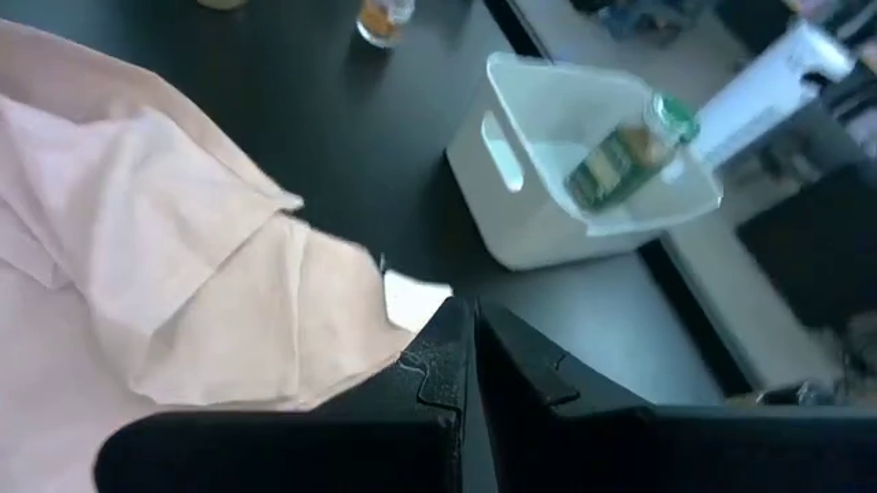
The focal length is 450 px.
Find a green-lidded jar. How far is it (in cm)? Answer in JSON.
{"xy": [632, 155], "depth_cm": 34.5}
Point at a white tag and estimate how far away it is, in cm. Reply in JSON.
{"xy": [415, 296], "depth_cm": 27.8}
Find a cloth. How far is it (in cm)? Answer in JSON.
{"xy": [184, 301], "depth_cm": 20.6}
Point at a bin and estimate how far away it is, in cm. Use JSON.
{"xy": [550, 107], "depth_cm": 38.5}
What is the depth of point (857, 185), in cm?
190.1
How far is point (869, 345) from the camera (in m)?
2.168
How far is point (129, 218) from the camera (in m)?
0.201
